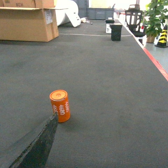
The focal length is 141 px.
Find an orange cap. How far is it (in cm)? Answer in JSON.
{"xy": [60, 105], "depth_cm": 36.1}
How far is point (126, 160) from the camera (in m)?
0.31
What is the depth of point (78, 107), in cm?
44.7
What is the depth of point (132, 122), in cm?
40.1
